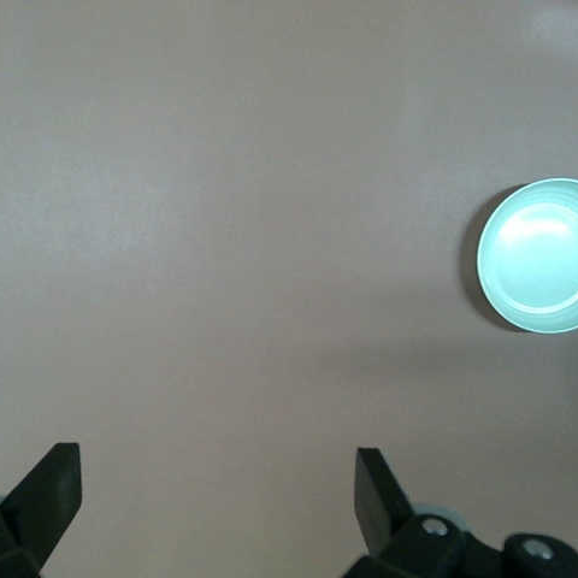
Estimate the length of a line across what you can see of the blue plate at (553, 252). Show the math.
True span ~ 20.0 cm
Edge pixels: (553, 178), (553, 332)
Span in pixels = 332 - 178 = 154 px
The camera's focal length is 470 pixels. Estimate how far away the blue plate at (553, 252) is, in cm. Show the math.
Distance from the camera = focal length * true span / span in pixels = 470 * 20.0 / 154 = 61.0 cm
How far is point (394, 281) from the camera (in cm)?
62.3
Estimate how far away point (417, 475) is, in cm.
64.9
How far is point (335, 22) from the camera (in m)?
0.588
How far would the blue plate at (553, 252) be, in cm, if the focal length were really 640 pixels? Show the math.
Distance from the camera = focal length * true span / span in pixels = 640 * 20.0 / 154 = 83.1 cm
